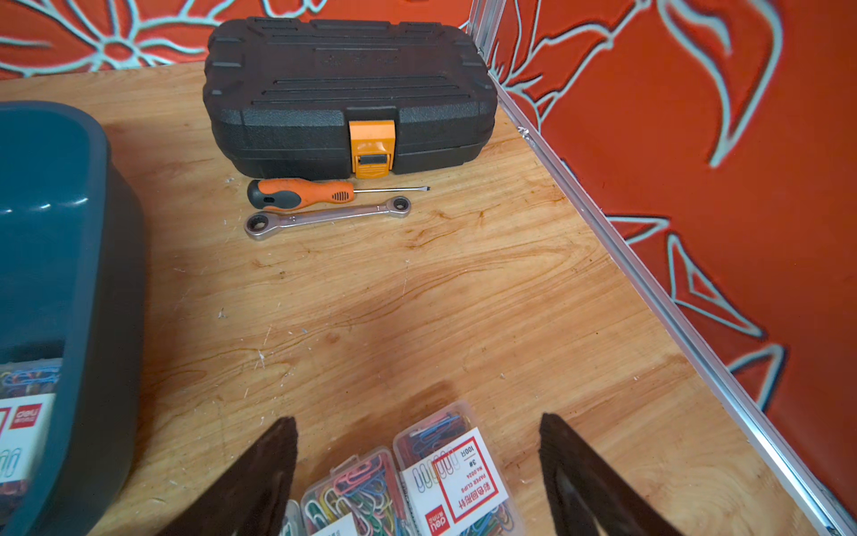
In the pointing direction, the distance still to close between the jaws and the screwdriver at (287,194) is 0.18 meters.
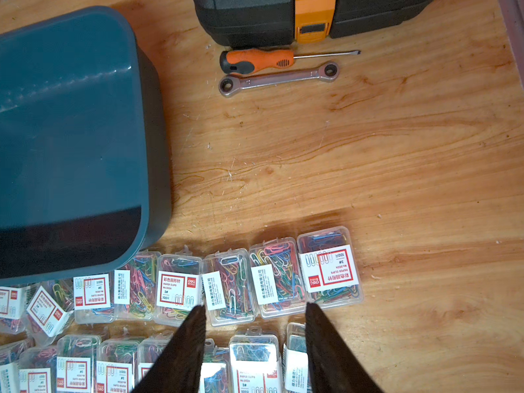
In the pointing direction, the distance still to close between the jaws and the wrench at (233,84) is 0.22 meters.
